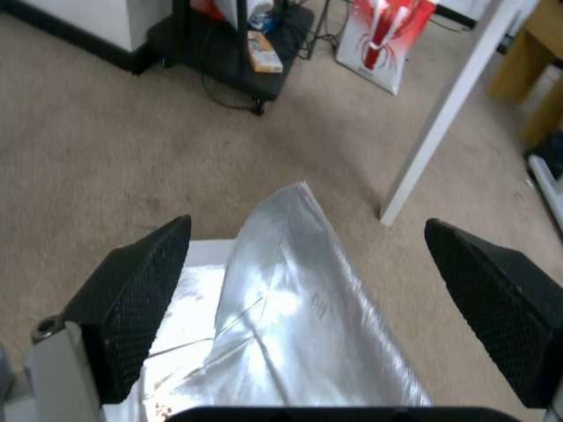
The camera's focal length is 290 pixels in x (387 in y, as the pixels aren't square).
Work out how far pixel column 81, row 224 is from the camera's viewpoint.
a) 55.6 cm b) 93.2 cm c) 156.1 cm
a
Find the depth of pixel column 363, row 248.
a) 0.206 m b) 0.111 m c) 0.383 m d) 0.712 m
d
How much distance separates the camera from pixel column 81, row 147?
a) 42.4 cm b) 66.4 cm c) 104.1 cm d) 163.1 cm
b
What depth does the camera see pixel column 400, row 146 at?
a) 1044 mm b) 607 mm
a
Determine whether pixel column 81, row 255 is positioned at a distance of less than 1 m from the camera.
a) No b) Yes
b
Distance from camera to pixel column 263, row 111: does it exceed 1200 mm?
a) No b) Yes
a
